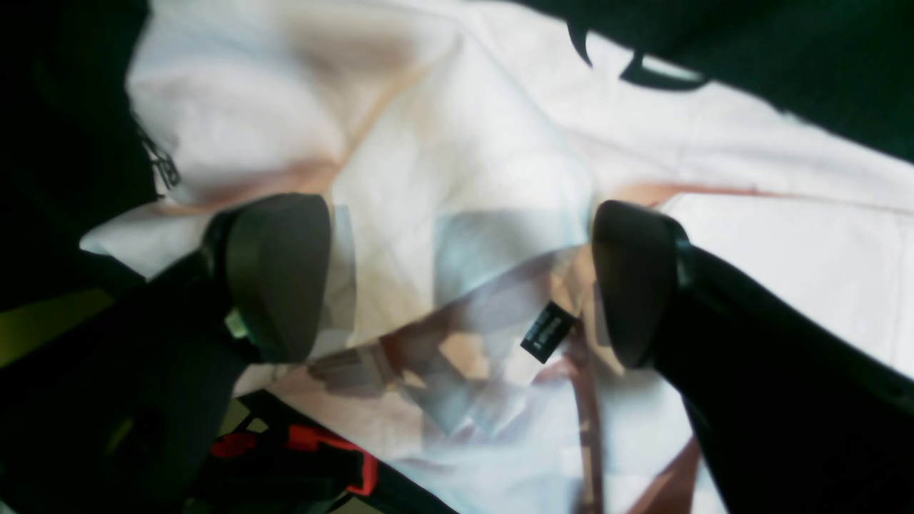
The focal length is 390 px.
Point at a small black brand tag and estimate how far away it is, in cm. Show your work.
Location: (553, 323)
Endpoints: (531, 354), (563, 310)
Span in pixels = √((563 − 531)² + (354 − 310)²) = 54 px
Physical span ≈ 2.1 cm
Distance = focal length × physical span / span in pixels = 390 × 2.1 / 54 = 15.2 cm
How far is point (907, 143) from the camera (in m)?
0.117
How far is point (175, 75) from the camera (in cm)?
17.7
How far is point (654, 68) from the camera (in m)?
0.132
